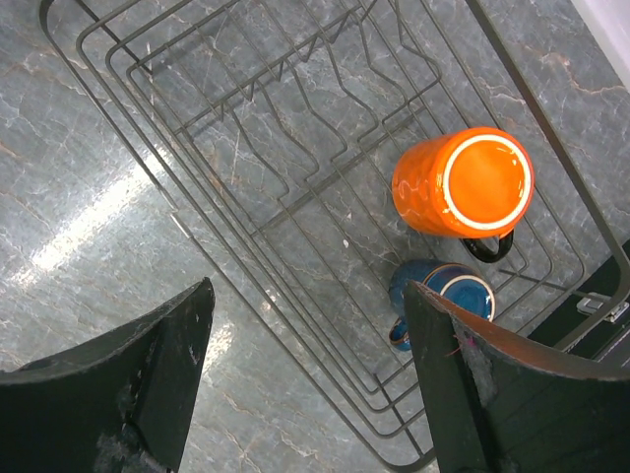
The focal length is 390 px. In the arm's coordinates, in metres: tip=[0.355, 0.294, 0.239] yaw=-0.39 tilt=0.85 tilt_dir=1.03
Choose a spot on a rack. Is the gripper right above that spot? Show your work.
Rack: pixel (270, 115)
Spot straight below the gripper: (271, 253)
Error right in the image ≈ 0.001 m
Error up in the image ≈ 0.130 m
Image right, in the arm's axes = (cos(yaw), sin(yaw)) = (cos(-0.39), sin(-0.39)) = (0.925, -0.380)
Image up, in the arm's axes = (-sin(yaw), cos(yaw)) = (0.380, 0.925)
Move = error right · image right + error up · image up = 0.001 · (0.925, -0.380) + 0.130 · (0.380, 0.925) = (0.050, 0.120) m
New position = tip + move = (0.355, 0.294) + (0.050, 0.120) = (0.405, 0.414) m
Length of the move = √(0.050² + 0.120²) = 0.130 m
Lined up (within 0.02 m)? 0.130 ≥ 0.02, so no
